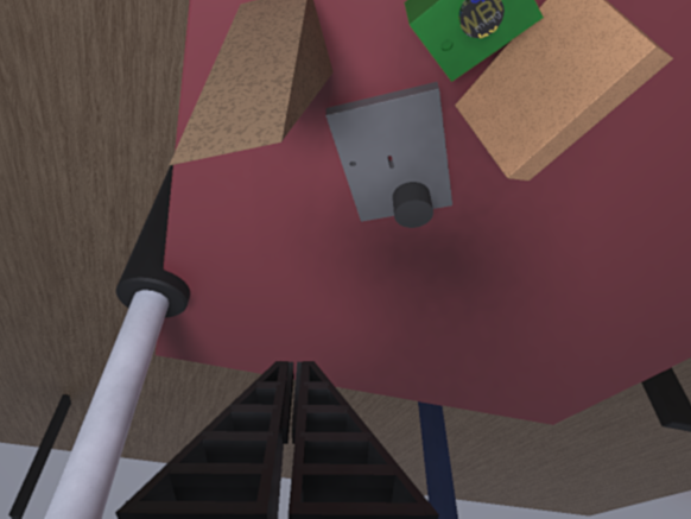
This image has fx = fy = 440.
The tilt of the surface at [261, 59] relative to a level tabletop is 90°.
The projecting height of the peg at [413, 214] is 1.0 in.
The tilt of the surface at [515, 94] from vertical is 26°.
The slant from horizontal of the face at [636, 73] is 26°.
